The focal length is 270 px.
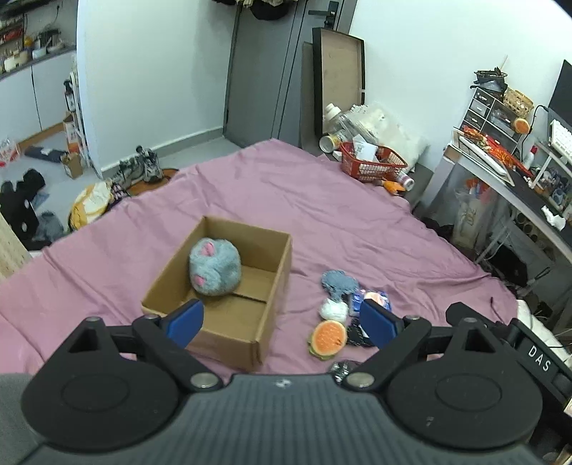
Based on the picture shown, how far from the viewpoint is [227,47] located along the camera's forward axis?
1308 millimetres

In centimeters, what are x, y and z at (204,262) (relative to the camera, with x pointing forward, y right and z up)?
(37.7, -11.3, -3.5)

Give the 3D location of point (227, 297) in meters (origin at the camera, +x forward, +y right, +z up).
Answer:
(0.414, -0.087, -0.094)

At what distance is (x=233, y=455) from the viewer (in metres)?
0.04

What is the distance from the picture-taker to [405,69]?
0.84 m

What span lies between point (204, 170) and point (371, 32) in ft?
3.02

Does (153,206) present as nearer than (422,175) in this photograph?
Yes

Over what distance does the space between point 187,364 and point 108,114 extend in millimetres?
1480

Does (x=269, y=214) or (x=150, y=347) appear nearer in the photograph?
(x=150, y=347)

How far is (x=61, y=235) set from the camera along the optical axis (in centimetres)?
92.4

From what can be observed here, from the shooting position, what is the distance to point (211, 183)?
0.62 m

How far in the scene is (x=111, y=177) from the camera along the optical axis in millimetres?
1244

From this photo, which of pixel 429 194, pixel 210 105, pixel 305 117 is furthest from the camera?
pixel 210 105

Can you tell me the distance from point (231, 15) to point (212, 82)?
1.511 ft

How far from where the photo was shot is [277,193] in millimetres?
624

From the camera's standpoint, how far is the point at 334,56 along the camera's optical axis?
81.2cm

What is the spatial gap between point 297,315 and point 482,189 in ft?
2.66
